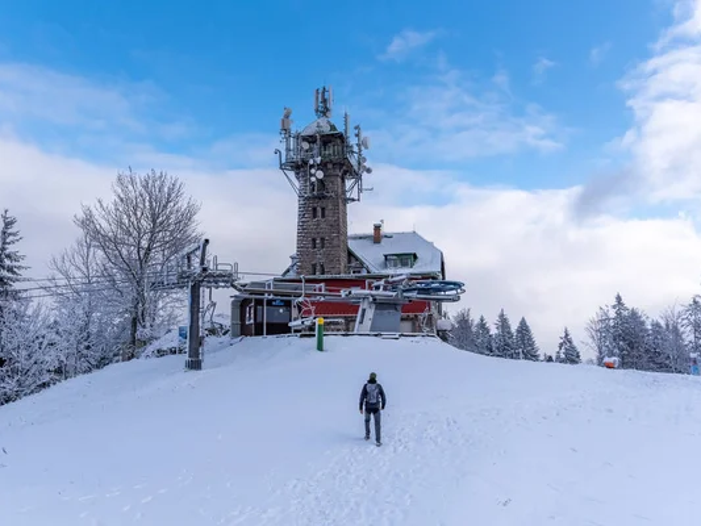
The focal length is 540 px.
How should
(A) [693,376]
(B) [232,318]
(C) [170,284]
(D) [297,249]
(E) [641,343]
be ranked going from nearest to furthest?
(A) [693,376] → (C) [170,284] → (B) [232,318] → (D) [297,249] → (E) [641,343]

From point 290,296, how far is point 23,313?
20.2 metres

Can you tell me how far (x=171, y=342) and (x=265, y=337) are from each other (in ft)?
26.3

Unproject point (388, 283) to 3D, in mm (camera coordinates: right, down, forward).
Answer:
(2288, 1223, 32601)

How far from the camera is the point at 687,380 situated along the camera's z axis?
21932mm

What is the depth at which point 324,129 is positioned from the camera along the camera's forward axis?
47.3 metres

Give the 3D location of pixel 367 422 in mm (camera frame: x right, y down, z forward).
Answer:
(456, 4288, 14525)

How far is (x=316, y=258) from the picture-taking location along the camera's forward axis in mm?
45129

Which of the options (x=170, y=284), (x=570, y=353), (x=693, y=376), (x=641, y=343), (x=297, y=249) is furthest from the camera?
(x=570, y=353)

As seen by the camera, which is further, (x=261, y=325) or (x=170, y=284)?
(x=261, y=325)

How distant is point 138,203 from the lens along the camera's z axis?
35.6 meters

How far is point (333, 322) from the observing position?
38419 millimetres

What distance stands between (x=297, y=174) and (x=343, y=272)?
31.4 feet

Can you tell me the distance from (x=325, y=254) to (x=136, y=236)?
15532mm

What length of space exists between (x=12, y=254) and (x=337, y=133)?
86.2 feet

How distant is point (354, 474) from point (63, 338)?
1329 inches

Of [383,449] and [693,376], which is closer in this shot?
[383,449]

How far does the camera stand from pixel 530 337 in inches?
3029

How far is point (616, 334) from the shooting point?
206 feet

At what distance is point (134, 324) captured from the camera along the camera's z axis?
116ft

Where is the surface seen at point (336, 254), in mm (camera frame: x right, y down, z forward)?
(-1209, -714, 44796)

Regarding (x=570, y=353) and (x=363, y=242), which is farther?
(x=570, y=353)

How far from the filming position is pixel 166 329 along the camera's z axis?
40.6 meters
